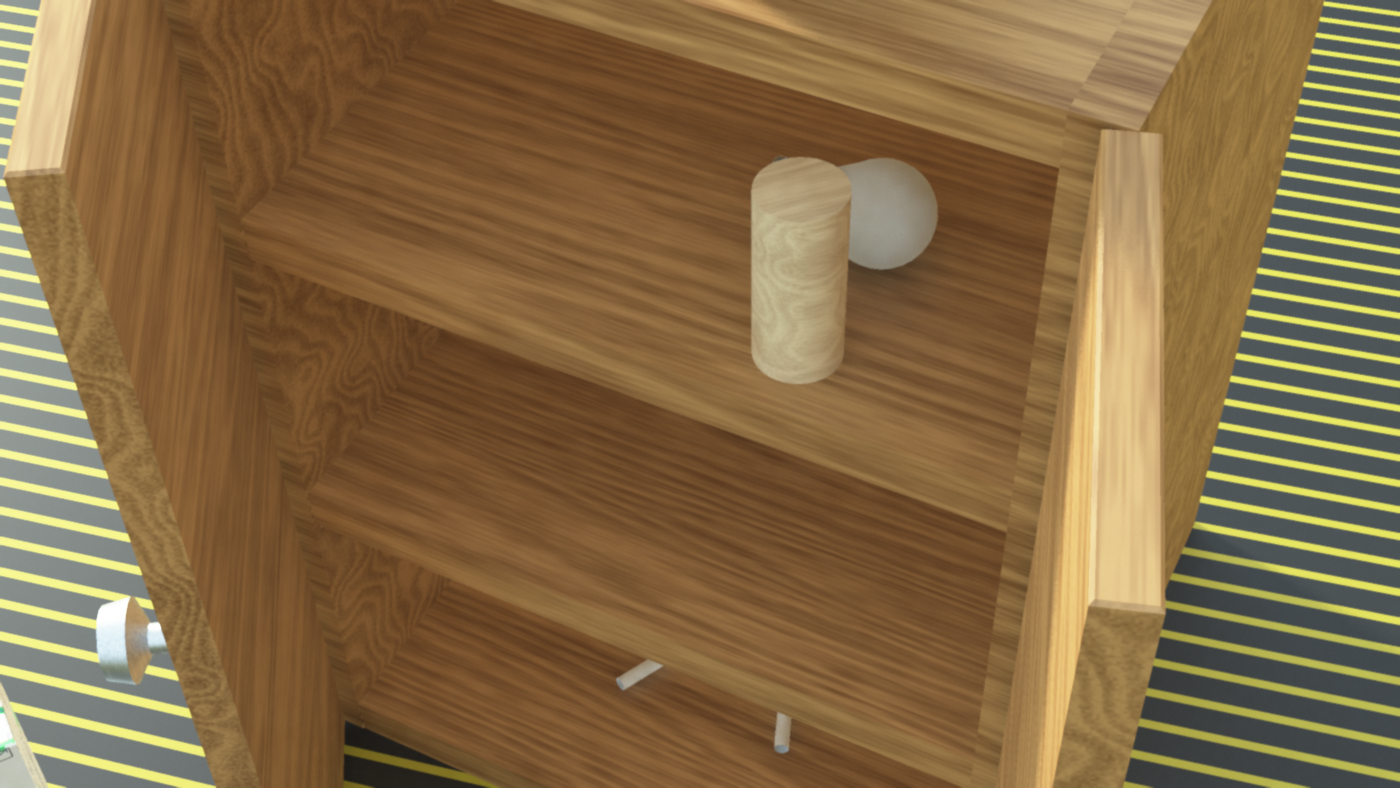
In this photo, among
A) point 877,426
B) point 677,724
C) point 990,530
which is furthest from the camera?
point 677,724

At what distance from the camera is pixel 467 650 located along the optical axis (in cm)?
86.9

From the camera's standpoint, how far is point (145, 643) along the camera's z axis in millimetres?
627

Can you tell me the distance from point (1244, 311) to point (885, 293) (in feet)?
0.85

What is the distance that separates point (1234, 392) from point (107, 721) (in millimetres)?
553

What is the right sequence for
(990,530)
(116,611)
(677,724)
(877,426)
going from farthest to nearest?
1. (677,724)
2. (990,530)
3. (116,611)
4. (877,426)

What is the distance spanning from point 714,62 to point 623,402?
28.7 centimetres

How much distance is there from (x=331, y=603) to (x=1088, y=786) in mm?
450

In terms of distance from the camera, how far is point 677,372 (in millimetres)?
603

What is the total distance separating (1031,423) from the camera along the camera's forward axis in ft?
1.79

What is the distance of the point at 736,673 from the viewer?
69.7cm

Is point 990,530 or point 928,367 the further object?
point 990,530

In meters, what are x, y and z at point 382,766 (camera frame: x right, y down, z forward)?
(-0.134, 0.158, 0.850)

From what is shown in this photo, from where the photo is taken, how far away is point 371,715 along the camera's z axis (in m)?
0.85

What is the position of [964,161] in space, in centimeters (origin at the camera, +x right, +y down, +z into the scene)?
(8.8, -7.7, 66.8)

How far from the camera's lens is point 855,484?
75.1cm

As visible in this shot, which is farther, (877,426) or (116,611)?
(116,611)

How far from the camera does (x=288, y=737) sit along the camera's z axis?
0.71 meters

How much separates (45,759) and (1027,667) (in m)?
0.49

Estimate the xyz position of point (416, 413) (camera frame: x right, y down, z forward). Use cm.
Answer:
(-11.0, 0.8, 78.0)

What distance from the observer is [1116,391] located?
0.41 meters

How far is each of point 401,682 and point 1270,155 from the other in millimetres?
416
